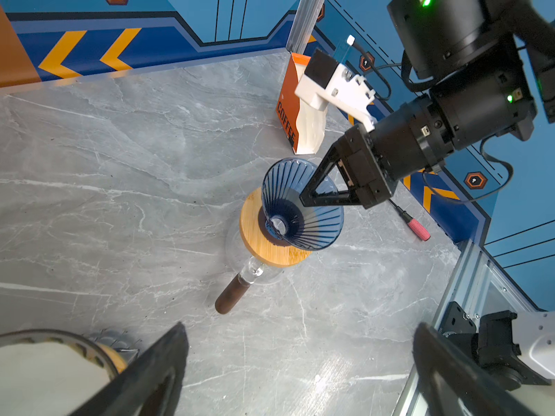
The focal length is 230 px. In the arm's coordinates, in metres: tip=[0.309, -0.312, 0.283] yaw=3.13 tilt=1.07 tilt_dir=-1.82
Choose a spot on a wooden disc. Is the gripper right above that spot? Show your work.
Wooden disc: pixel (277, 256)
Spot straight below the gripper: (218, 352)
Offset right in the image ≈ 0.035 m
Offset up in the image ≈ 0.085 m
Image right, in the arm's axes = (cos(yaw), sin(yaw)) = (cos(3.13), sin(3.13)) = (-1.000, 0.012)
Image up, in the arm's axes = (-sin(yaw), cos(yaw)) = (-0.012, -1.000)
Move = offset right × image right + offset up × image up = 0.035 × (-1.000, 0.012) + 0.085 × (-0.012, -1.000) = (-0.036, -0.085) m
New position = tip + move = (0.309, -0.312) + (-0.036, -0.085) = (0.273, -0.397) m
Distance to move = √((-0.036)² + (-0.085)²) = 0.092 m
Lined up (within 0.02 m)? 0.092 ≥ 0.02, so no
